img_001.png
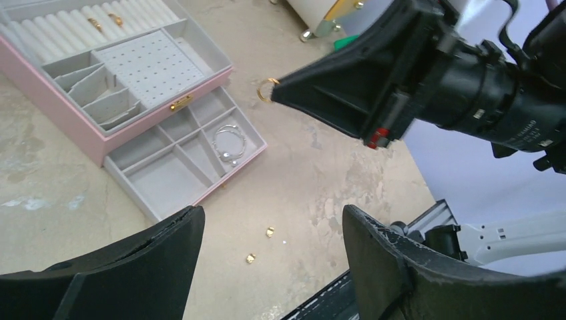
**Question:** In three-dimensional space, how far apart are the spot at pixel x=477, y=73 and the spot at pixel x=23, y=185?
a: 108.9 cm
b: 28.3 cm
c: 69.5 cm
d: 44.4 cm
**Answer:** d

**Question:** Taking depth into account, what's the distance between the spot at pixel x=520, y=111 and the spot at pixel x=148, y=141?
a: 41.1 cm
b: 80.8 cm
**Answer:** a

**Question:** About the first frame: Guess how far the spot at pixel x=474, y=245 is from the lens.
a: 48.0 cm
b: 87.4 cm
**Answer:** a

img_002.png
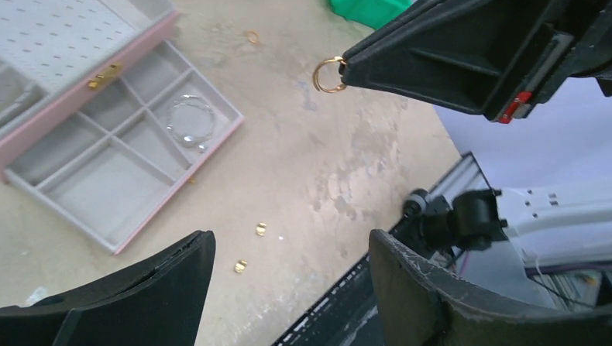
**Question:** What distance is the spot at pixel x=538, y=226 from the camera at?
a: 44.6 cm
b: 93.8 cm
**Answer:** a

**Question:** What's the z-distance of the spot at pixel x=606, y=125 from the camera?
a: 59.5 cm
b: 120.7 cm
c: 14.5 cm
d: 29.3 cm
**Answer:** a

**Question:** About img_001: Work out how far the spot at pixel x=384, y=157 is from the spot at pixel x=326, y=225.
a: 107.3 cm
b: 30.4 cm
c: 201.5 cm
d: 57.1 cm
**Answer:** b

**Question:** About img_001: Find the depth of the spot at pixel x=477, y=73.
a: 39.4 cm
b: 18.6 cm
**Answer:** b

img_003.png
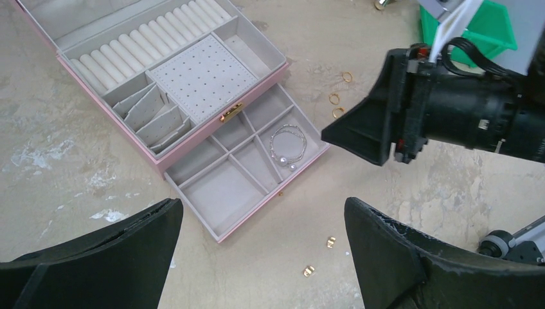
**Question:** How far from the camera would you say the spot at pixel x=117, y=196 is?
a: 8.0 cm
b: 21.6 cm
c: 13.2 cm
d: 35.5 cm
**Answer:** d

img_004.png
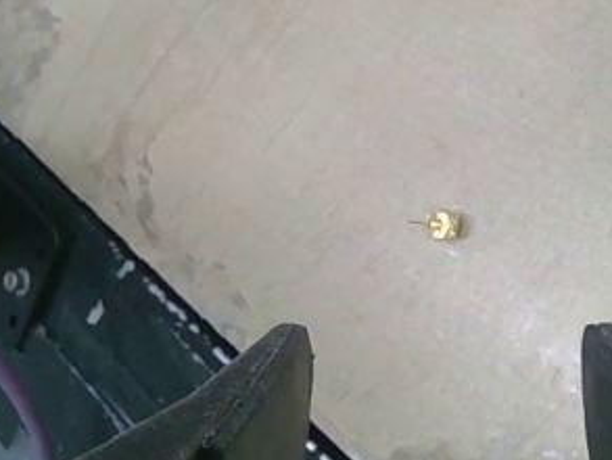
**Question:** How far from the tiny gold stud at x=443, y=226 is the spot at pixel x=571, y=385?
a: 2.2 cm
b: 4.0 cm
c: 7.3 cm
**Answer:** c

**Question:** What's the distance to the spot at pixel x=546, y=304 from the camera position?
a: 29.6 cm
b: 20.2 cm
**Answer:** a

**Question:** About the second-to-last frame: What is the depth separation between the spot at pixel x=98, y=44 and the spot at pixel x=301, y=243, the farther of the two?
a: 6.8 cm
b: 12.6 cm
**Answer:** a

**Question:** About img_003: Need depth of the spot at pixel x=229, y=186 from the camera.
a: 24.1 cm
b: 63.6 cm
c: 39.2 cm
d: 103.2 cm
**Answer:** c

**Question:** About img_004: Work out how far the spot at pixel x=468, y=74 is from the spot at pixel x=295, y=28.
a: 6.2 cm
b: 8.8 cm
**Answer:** b

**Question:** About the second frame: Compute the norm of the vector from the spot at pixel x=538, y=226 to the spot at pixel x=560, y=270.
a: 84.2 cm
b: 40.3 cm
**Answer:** b

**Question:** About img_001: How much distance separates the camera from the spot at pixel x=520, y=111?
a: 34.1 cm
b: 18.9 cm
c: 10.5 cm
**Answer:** b

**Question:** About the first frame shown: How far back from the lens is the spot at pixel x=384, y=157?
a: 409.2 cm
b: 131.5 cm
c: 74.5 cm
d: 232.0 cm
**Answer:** c

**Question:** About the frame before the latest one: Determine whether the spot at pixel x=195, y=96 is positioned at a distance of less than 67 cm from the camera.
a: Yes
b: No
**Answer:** a

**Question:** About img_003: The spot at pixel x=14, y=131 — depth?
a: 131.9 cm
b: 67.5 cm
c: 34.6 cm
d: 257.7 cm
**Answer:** c

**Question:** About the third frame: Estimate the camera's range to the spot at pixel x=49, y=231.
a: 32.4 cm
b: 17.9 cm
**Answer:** a

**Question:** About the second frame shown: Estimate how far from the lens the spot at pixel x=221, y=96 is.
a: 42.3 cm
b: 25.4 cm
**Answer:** a

